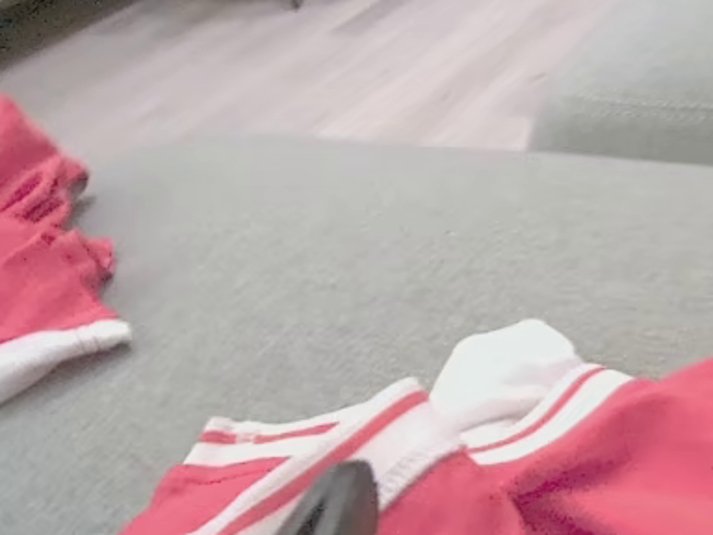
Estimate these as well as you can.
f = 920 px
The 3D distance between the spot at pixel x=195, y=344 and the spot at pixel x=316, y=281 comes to 2.2 in.
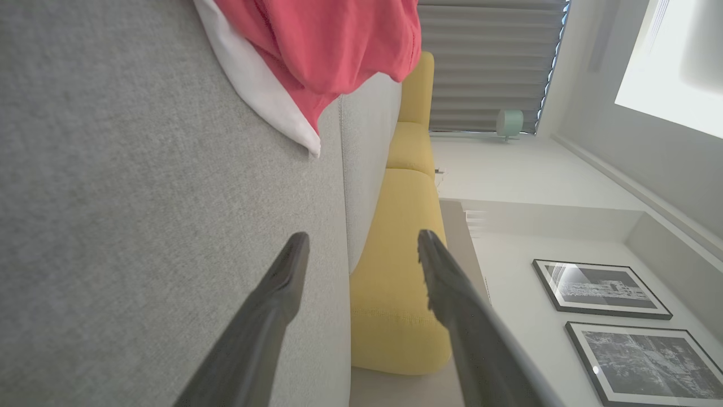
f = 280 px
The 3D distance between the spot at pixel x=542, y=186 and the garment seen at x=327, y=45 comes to 99.5 in.
